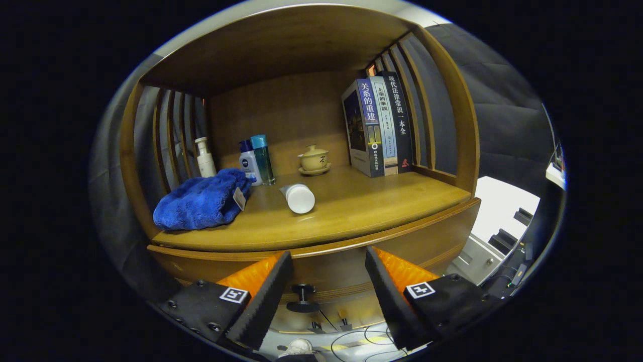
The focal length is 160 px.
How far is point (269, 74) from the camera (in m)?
0.362
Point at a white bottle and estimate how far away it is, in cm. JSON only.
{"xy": [298, 197], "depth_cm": 20.6}
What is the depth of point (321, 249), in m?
0.139
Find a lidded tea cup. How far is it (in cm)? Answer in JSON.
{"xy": [314, 160], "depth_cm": 38.5}
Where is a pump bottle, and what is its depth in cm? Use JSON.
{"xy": [205, 158], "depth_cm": 36.7}
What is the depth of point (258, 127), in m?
0.415
